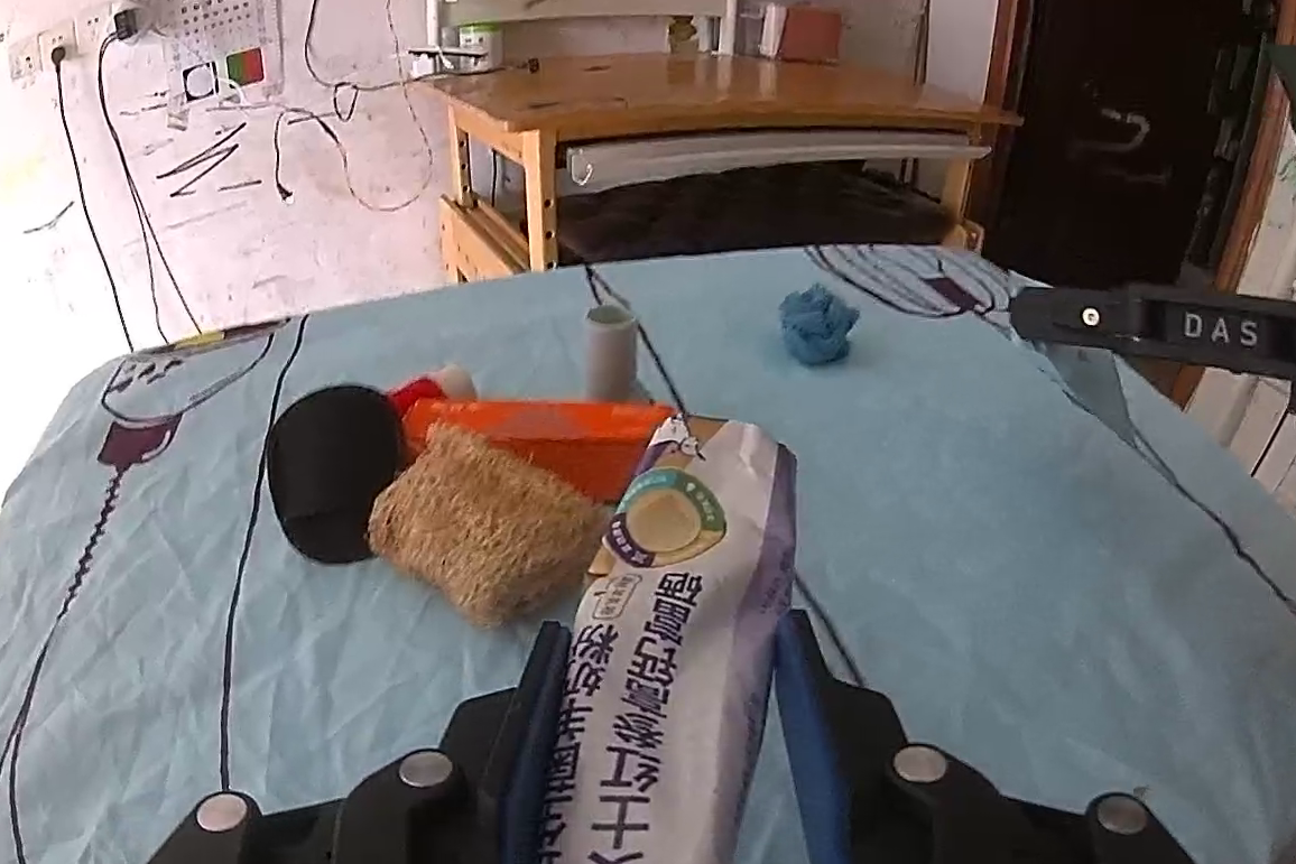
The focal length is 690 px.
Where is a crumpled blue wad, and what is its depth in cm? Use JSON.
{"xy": [820, 327], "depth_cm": 29.3}
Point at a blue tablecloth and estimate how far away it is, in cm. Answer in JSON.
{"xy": [949, 512], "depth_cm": 23.1}
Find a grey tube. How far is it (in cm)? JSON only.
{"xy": [609, 355], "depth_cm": 23.6}
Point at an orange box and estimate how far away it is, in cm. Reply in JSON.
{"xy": [545, 423], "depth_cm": 22.2}
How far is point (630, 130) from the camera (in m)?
0.897
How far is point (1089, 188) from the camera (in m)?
1.795
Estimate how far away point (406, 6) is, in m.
1.083
